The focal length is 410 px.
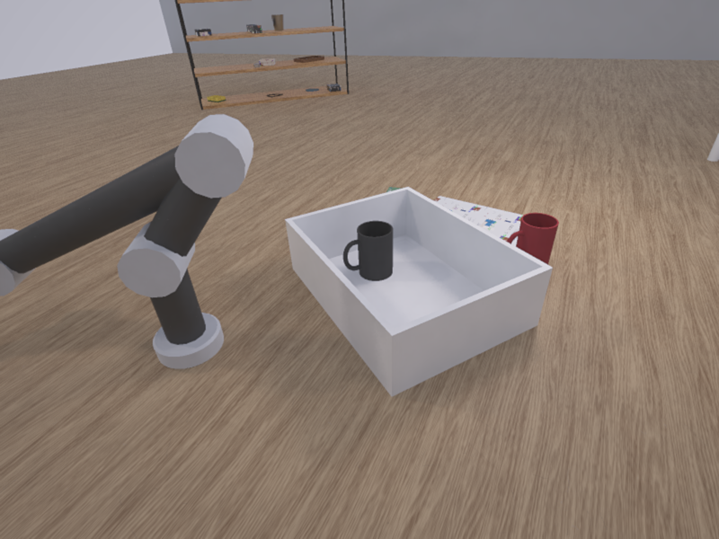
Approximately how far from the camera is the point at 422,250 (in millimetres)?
931

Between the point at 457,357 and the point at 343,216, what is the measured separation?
0.397 metres

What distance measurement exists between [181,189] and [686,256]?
3.244 ft

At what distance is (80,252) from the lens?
0.992 metres

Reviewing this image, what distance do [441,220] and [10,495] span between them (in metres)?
0.787

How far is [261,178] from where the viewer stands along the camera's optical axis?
1.362 metres

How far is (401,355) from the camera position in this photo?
56.1 centimetres

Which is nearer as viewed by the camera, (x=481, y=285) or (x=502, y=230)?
(x=481, y=285)

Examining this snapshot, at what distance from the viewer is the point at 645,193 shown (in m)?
1.141

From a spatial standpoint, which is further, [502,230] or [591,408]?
[502,230]

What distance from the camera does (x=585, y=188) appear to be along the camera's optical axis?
1.188 meters

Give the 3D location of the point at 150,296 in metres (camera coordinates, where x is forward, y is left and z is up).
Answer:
(0.585, 0.299, -0.038)

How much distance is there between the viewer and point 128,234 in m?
1.065

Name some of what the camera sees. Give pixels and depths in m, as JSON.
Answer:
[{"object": "mug", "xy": [372, 251], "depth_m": 0.798}]

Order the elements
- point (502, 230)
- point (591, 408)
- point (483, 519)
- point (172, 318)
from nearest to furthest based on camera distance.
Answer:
point (483, 519) < point (591, 408) < point (172, 318) < point (502, 230)

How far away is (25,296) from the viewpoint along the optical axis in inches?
33.44

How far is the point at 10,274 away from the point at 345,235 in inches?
23.43

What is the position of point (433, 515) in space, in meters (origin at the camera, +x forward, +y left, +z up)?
(0.460, -0.083, -0.276)
